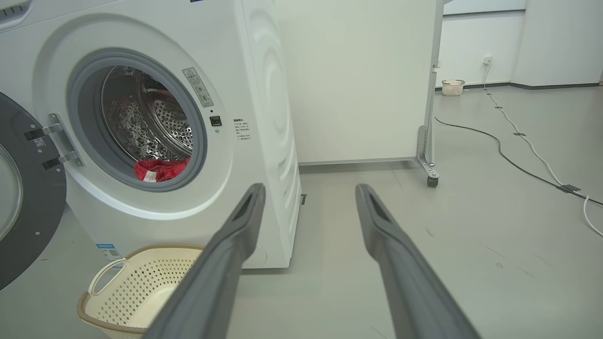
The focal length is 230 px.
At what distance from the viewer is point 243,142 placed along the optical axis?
0.490 meters

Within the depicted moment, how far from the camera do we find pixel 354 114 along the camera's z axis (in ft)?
3.348

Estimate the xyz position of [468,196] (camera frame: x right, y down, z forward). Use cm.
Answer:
(67.3, 3.8, 92.4)

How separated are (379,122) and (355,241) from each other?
21.84 inches

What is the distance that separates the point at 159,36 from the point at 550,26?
10.272 feet

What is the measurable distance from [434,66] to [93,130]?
1.119 metres

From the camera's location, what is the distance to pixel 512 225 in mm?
755

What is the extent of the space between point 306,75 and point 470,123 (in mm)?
1356

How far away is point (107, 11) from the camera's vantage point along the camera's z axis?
0.386m

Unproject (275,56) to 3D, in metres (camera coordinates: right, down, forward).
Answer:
(-0.071, -0.367, 0.659)

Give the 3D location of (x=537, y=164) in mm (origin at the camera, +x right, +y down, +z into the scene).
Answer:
(1124, -106, 1064)

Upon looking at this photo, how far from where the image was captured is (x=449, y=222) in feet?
2.645

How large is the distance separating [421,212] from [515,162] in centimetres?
67.2

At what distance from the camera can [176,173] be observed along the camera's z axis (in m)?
0.589

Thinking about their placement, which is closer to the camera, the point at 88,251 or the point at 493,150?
the point at 88,251

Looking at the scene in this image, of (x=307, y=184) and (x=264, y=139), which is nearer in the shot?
(x=264, y=139)

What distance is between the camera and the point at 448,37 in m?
2.186

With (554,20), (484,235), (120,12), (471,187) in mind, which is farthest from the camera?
(554,20)

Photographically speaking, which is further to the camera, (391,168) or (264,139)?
(391,168)

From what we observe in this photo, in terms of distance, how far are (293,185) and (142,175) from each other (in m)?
0.456

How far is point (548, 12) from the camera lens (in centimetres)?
189.1

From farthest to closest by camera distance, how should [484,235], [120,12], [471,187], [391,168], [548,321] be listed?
[391,168] > [471,187] > [484,235] > [548,321] > [120,12]

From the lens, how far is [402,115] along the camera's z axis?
1004 millimetres
